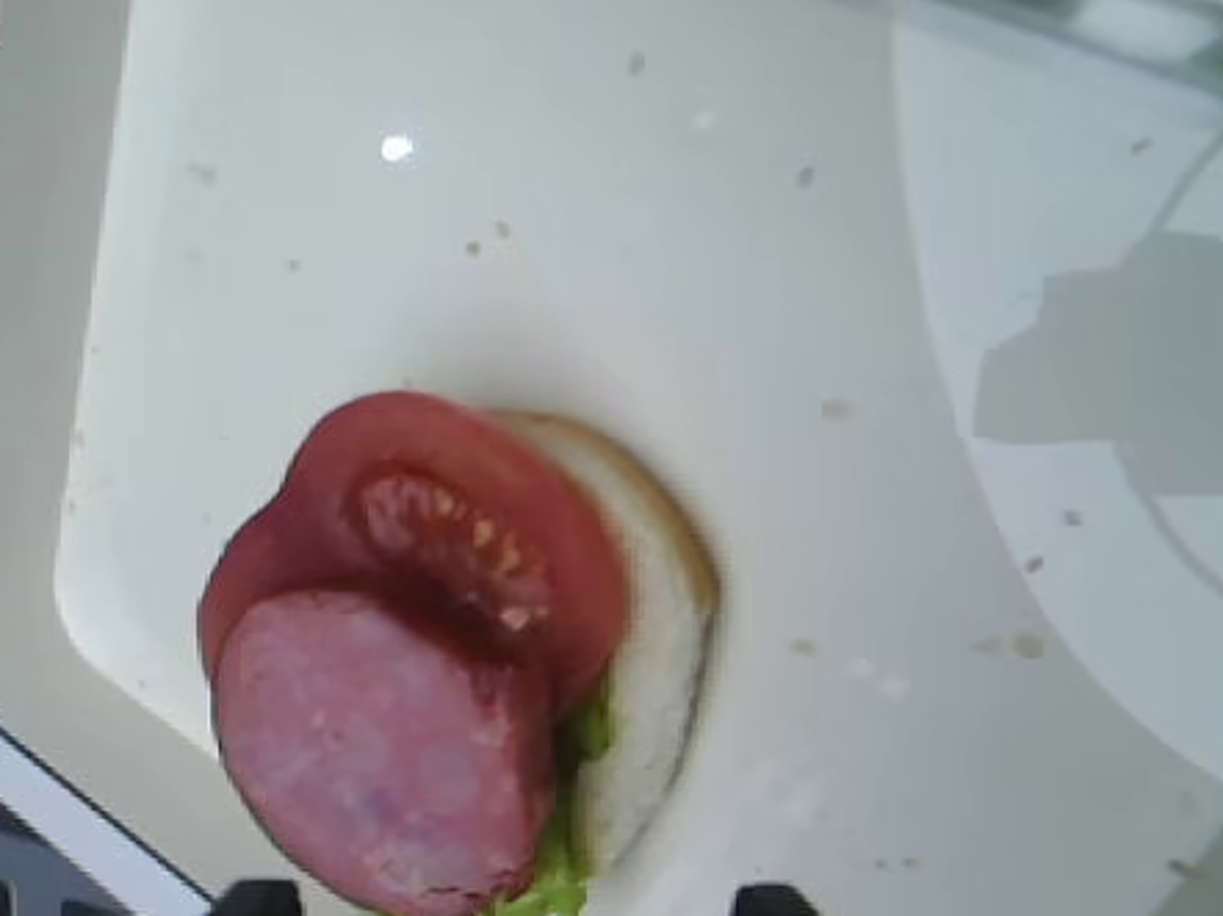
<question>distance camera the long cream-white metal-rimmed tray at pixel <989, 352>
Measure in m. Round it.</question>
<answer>0.19</answer>
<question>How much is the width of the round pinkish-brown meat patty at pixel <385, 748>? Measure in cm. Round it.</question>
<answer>6</answer>
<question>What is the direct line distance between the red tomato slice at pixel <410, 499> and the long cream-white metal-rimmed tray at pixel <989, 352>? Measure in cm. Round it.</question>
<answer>9</answer>
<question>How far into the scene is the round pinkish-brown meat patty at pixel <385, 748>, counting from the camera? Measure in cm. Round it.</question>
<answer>22</answer>
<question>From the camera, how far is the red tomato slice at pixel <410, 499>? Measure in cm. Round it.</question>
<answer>22</answer>
